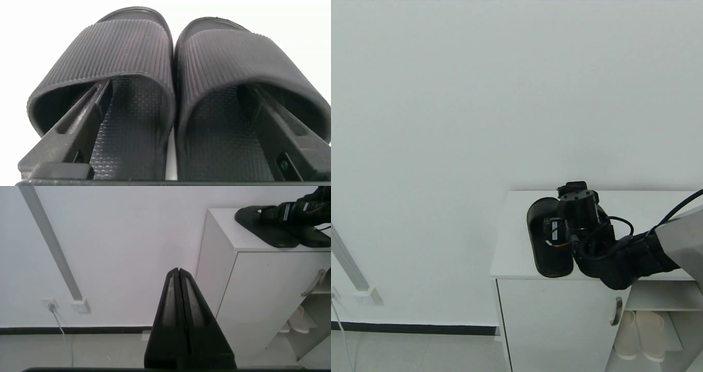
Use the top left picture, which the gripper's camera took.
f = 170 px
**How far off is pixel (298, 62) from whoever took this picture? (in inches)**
8.3

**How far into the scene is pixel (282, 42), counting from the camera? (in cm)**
21.2

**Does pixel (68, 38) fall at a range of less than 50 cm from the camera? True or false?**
True.

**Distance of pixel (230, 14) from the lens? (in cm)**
19.6

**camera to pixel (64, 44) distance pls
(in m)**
0.221

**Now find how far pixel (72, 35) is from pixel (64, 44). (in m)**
0.017

